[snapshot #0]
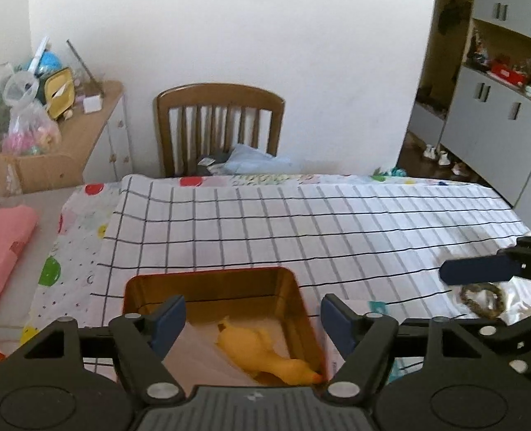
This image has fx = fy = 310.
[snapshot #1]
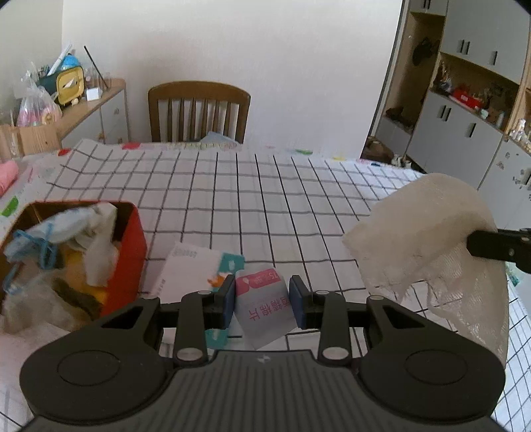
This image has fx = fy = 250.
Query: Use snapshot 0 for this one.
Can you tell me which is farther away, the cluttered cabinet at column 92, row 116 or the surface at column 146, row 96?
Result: The surface at column 146, row 96 is the more distant one.
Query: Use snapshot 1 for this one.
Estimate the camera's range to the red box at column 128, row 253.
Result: I'd say 21.7 centimetres.
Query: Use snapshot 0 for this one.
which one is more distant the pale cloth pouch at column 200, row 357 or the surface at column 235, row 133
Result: Probably the surface at column 235, row 133.
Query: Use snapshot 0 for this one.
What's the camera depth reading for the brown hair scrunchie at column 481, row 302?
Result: The camera is 36.5 centimetres from the brown hair scrunchie at column 481, row 302.
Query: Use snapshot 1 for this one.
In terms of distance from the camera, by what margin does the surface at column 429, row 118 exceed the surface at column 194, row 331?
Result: by 186.0 centimetres
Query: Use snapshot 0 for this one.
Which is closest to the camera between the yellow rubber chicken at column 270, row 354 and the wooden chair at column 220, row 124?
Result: The yellow rubber chicken, I think.
